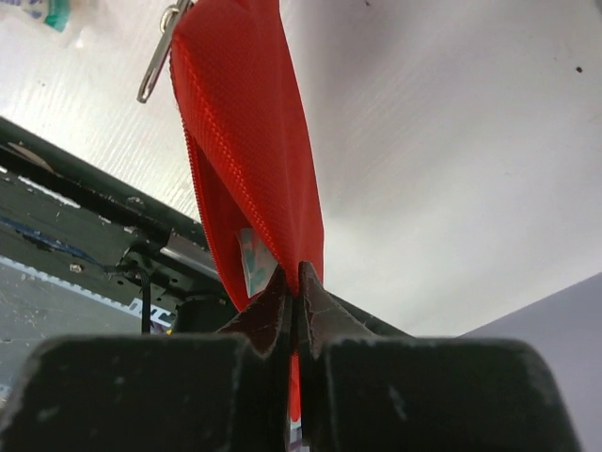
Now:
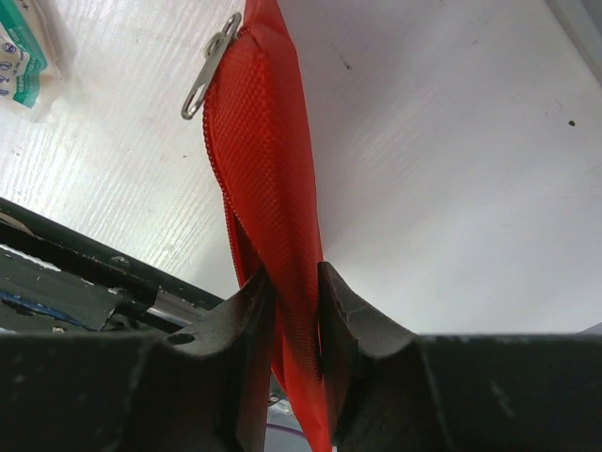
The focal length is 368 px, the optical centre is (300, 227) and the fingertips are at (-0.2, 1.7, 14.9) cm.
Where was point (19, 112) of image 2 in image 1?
[49, 35]
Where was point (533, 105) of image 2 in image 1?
[543, 50]
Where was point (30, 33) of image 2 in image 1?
out of view
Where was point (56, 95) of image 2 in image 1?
[85, 22]
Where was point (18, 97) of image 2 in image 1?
[49, 20]
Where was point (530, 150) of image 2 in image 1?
[537, 96]
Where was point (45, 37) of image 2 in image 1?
out of view
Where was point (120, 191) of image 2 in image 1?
[141, 126]
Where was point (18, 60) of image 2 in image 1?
out of view
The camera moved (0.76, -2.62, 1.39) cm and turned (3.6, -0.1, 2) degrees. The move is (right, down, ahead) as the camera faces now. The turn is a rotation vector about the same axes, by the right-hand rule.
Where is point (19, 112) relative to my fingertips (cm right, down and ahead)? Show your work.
In image 1: (49, 35)
Lens distortion: small
With the camera's turn undone = (49, 35) rotated by (-3.6, 0.1, -2) degrees = (51, 72)
Disparity in y = 72 − 112 = -40 px
Pixels from centre = 72 − 227 = -155 px
Depth = (focal length × move down − pixels from centre × move ahead) / disparity = (368 × (-2.62) − (-155) × 1.39) / (-40) = (-964.16 − (-215.45)) / (-40) = -748.71 / (-40) = 18.7 cm
Right of the camera ≈ -14.5 cm
Down from the camera ≈ -5.9 cm
Offset = (right, down, depth) − fingertips = (-14.5, -5.9, 18.7) − (-0.2, 1.7, 14.9) = (-14.3, -7.6, 3.8) cm
Is that point where the fingertips would close? no
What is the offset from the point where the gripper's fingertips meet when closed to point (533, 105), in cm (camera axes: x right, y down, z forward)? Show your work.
In image 1: (543, 50)
Lens distortion: small
With the camera's turn undone = (543, 50) rotated by (-3.6, 0.1, -2) degrees = (531, 69)
Disparity in y = 69 − 105 = -36 px
Pixels from centre = 69 − 227 = -158 px
Depth = (focal length × move down − pixels from centre × move ahead) / disparity = (368 × (-2.62) − (-158) × 1.39) / (-36) = (-964.16 − (-219.62)) / (-36) = -744.54 / (-36) = 20.7 cm
Right of the camera ≈ 13.3 cm
Down from the camera ≈ -6.9 cm
Offset = (right, down, depth) − fingertips = (13.3, -6.9, 20.7) − (-0.2, 1.7, 14.9) = (13.5, -8.6, 5.8) cm
Is that point where the fingertips would close? no
